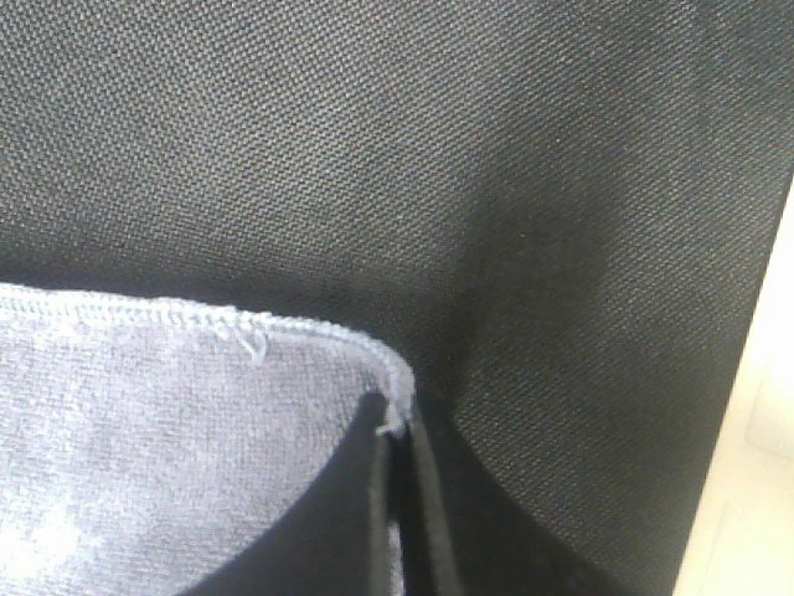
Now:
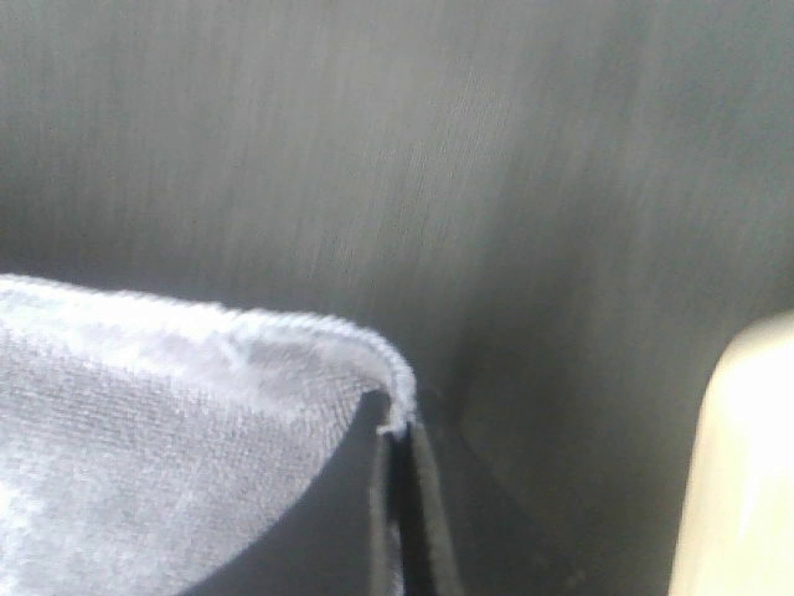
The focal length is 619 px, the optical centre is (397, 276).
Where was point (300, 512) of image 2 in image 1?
on the gripper
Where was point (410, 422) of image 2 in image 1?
on the gripper
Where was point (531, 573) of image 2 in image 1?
on the gripper
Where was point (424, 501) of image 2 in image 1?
on the gripper
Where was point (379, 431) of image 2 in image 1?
on the gripper
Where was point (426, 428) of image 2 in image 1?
on the gripper
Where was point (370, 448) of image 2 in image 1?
on the gripper
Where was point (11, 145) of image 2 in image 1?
out of view
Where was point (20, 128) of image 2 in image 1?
out of view
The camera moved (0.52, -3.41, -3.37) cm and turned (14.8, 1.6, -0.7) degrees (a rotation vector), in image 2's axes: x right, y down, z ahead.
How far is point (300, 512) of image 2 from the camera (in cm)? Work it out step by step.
Same point in image 1: it moves with the camera, so can't triangulate
Estimated depth: about 7.6 cm
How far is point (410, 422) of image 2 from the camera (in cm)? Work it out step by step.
Same point in image 1: it moves with the camera, so can't triangulate
Estimated depth: about 10.2 cm
